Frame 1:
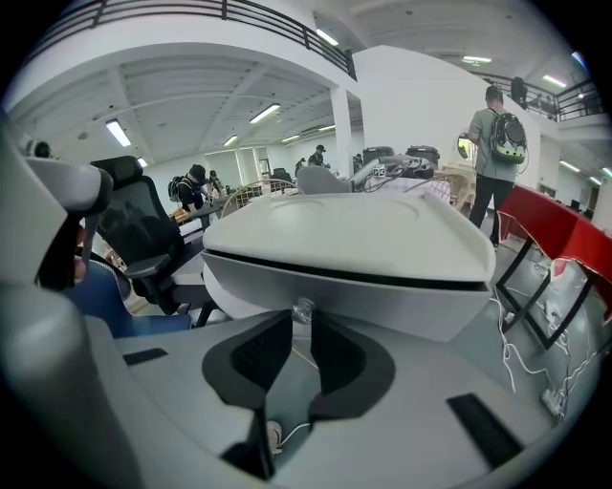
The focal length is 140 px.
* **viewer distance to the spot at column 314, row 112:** 3.57m
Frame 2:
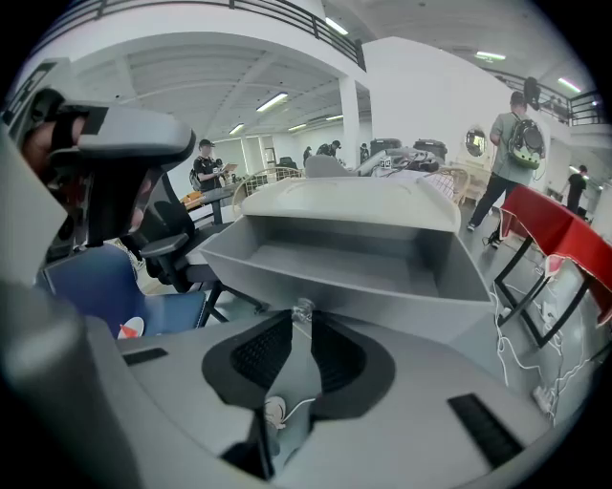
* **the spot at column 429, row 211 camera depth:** 0.12m
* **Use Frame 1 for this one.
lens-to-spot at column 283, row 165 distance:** 5.63m
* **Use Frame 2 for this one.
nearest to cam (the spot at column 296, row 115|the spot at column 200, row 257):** the spot at column 200, row 257
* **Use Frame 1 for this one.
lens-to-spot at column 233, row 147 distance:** 5.01m
